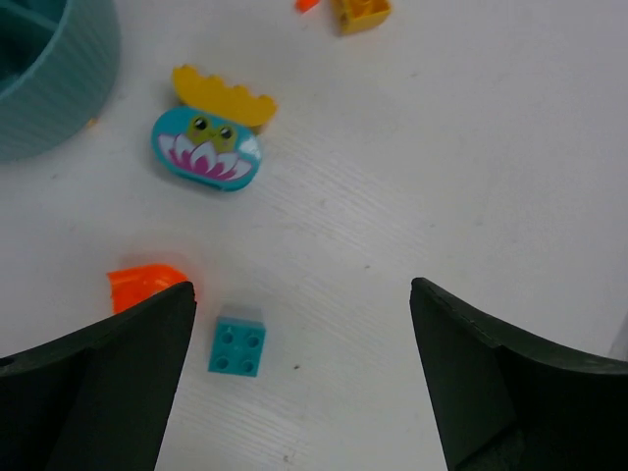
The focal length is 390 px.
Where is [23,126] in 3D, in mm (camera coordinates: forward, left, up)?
(155, 118, 45)

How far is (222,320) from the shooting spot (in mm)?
249

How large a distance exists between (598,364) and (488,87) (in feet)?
0.947

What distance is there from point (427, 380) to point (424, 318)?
20 mm

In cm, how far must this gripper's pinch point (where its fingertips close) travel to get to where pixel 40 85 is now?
12.9

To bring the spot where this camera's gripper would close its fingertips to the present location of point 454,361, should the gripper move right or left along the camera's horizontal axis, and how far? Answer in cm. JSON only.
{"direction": "right", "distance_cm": 4.1}

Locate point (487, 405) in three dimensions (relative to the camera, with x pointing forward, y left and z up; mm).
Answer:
(82, -37, -36)

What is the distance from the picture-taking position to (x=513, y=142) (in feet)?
1.019

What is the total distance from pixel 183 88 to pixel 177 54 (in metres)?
0.044

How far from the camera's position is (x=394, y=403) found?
11.52 inches

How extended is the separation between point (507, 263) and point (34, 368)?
32.0cm

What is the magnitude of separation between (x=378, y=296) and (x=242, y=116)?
0.514ft

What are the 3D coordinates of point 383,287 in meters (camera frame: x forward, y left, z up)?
(0.287, -0.050, -0.036)

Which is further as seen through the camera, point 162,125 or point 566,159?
point 566,159

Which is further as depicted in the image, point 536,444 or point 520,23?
point 520,23

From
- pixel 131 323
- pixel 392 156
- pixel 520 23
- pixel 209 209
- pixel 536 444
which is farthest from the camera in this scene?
pixel 520 23

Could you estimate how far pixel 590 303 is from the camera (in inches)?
13.24

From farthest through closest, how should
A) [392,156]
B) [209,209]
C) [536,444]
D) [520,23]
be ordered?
[520,23], [392,156], [209,209], [536,444]

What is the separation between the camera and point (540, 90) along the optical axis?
0.315 m

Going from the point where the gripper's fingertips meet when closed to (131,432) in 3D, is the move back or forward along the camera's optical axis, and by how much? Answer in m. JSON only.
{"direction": "back", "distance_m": 0.052}

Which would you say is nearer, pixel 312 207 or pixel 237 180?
pixel 237 180

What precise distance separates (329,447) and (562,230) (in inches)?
10.23

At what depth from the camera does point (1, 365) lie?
0.252ft

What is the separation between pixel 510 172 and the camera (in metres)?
0.311

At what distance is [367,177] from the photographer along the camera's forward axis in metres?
0.281

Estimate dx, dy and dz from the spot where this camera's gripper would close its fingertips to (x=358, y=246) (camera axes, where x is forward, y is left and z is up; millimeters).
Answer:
(132, -36, 13)

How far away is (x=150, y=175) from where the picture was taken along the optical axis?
246mm
